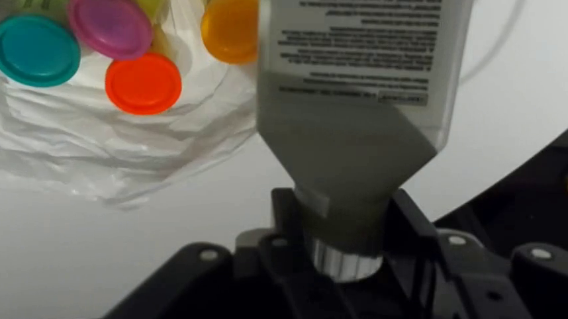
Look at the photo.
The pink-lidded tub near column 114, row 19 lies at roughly 277 millimeters from the camera.
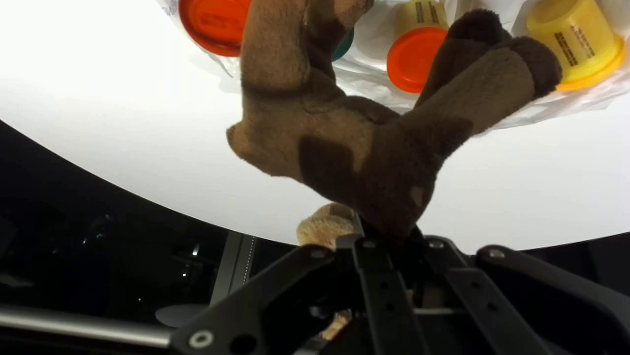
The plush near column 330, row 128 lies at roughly 131 millimeters from the camera.
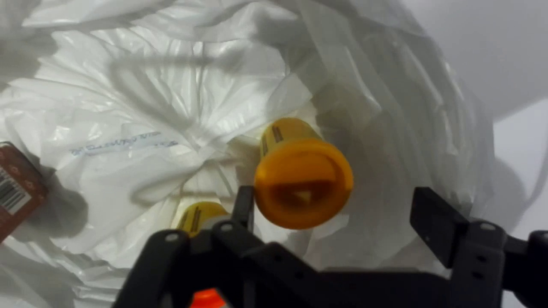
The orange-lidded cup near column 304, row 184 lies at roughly 156 millimeters from the camera.
